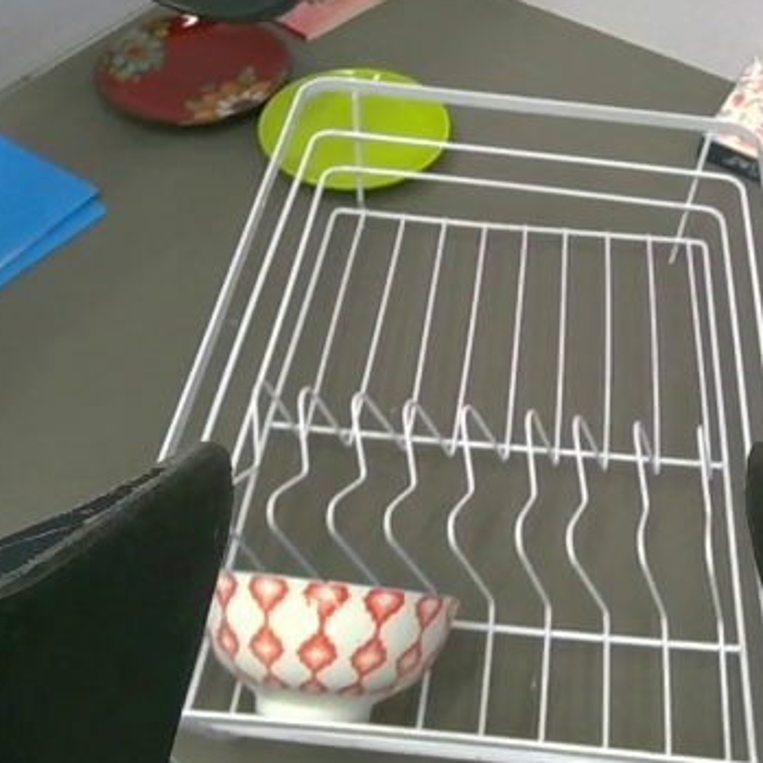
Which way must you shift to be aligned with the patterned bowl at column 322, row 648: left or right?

Left.

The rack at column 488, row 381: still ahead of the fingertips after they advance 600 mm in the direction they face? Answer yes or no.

No.

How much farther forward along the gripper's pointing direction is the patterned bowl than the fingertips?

Roughly 44 mm.

